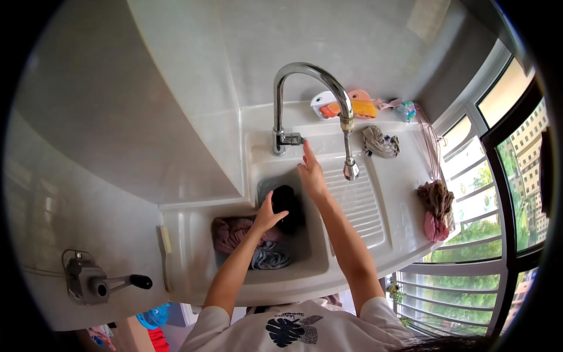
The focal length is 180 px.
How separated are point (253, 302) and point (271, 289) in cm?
7.7

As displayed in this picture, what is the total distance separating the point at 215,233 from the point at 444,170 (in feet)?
3.54

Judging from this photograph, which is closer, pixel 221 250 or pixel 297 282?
pixel 297 282

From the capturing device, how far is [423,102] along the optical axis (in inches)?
25.81

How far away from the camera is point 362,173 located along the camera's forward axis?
2.012 feet

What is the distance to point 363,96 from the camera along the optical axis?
0.60 meters

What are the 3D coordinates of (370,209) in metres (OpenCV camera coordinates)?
(0.321, 0.126, 0.559)

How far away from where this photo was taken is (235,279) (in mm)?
382

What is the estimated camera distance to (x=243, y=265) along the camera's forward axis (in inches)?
16.97

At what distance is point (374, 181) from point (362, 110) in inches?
10.52

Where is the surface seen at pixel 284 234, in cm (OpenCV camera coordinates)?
(2.7, 23.8, 67.5)

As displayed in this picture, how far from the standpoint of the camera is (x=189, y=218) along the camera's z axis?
1.769 feet

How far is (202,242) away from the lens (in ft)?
1.82

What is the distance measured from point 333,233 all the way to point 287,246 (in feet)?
1.01

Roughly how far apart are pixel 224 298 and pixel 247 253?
6.08 inches

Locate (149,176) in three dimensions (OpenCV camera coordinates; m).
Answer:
(-0.435, 0.012, 0.504)

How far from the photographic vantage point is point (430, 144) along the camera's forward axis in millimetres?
634

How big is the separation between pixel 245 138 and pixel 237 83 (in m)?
0.19

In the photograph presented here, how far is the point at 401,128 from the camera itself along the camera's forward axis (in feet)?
2.05

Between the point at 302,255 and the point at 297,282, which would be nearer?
the point at 297,282
